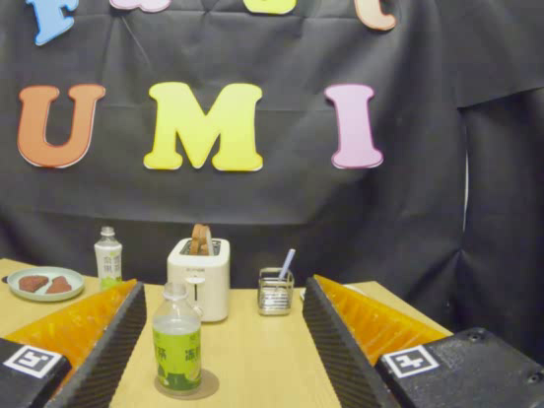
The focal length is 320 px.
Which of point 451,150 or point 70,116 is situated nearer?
point 70,116

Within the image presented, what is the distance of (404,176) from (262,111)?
0.507 metres

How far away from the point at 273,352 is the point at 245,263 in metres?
0.419

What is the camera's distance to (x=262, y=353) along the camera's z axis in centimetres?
50.9

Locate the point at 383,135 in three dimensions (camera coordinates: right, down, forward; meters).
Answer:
(0.358, -0.233, 0.938)

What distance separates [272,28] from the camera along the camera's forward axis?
87.5 centimetres

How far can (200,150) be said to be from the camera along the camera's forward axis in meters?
0.873

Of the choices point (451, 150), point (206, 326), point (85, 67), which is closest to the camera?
point (206, 326)

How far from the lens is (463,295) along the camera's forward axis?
0.937 metres

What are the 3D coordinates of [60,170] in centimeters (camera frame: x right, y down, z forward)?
(-62.6, -9.5, 79.3)

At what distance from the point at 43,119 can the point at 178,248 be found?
646 mm

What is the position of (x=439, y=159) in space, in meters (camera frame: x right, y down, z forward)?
(0.561, -0.145, 0.943)

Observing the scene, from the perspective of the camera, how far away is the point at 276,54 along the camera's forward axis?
89.1cm

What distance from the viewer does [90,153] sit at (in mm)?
808

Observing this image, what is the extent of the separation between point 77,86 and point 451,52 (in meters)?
1.293

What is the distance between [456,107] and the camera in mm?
928

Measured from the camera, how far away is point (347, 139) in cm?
92.4

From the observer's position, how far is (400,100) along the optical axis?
93.1 cm

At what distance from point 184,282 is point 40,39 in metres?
1.010

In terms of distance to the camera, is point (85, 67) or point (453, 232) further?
point (453, 232)

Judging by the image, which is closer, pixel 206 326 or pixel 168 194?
pixel 206 326

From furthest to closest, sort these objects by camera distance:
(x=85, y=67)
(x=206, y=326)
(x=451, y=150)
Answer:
(x=451, y=150), (x=85, y=67), (x=206, y=326)

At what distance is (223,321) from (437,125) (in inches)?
36.01
